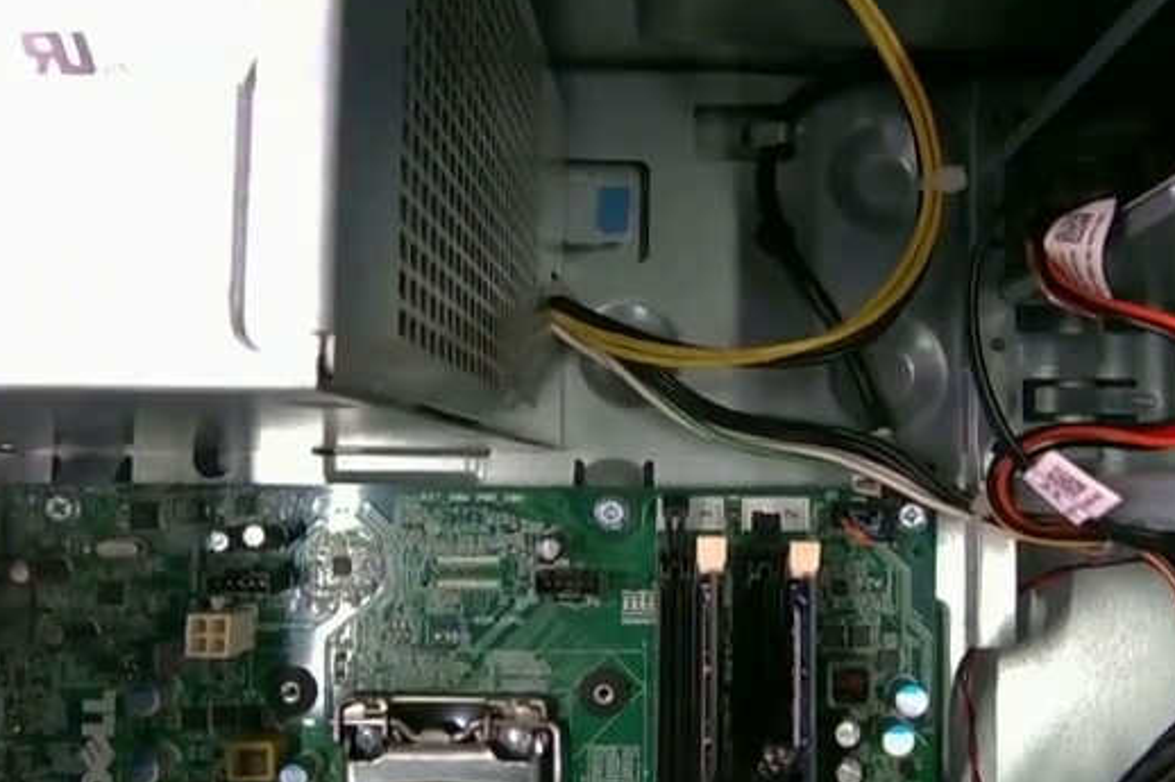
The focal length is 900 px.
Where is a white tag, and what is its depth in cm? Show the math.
Position in the image: (1083, 499)
Edges: (1033, 465), (1104, 514)
Size in the image = sqrt((1104 - 1033)^2 + (514 - 465)^2) = 86 px
Physical size: about 1.4 cm
Depth = focal length * physical size / size in the image = 900 * 1.4 / 86 = 14.7 cm
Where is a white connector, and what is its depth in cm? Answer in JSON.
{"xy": [214, 635], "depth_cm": 20.3}
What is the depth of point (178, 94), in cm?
7.7
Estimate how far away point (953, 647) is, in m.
0.227
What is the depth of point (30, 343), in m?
0.076
